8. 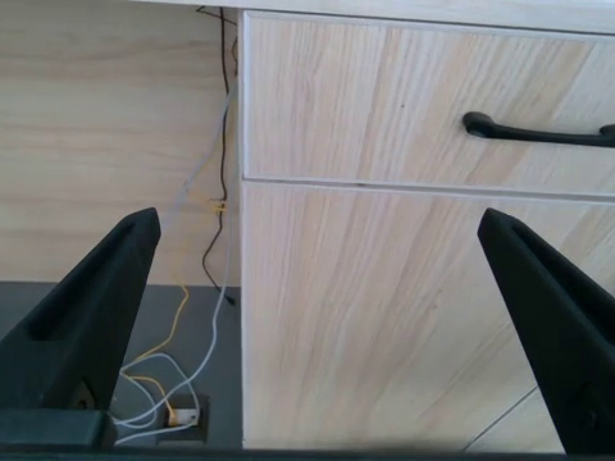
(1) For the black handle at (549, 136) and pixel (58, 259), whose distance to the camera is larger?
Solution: pixel (58, 259)
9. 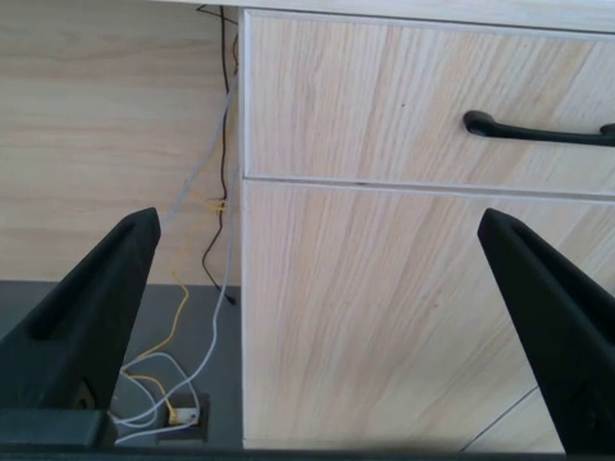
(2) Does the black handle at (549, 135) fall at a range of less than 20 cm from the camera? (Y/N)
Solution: N
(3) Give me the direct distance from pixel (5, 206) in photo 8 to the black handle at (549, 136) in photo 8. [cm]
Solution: Straight line: 110.5 cm.
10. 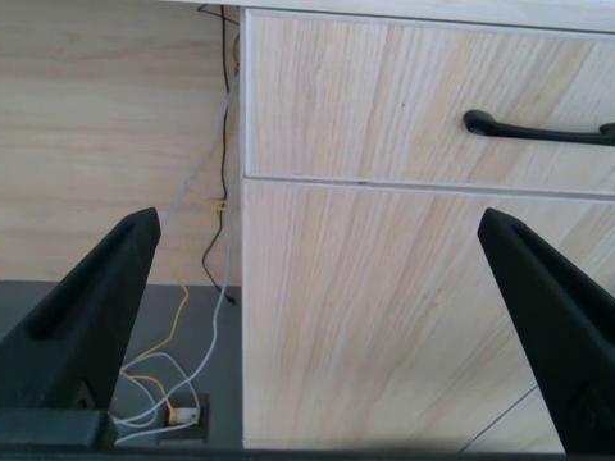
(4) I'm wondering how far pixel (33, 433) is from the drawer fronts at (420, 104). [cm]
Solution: Straight line: 29.6 cm.
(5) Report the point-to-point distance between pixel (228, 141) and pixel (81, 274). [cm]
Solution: Approximately 76.8 cm.
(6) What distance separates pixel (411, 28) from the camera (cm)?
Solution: Close to 26.2 cm.
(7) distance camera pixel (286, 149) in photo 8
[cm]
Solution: Depth: 32.7 cm.
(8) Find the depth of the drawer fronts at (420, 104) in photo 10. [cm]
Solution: Approximately 30.2 cm.
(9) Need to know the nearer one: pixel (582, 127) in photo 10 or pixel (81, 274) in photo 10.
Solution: Pixel (81, 274) in photo 10 is in front.
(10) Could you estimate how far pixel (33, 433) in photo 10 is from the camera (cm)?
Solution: I'd say 6.1 cm.
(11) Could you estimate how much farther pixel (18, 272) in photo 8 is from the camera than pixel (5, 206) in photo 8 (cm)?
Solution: Pixel (18, 272) in photo 8 is farther by 17.5 cm.
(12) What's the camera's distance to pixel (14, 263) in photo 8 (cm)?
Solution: About 111.3 cm from the camera.
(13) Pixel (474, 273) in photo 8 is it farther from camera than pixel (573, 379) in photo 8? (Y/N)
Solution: Y
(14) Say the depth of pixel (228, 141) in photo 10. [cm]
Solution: Roughly 83.2 cm from the viewpoint.
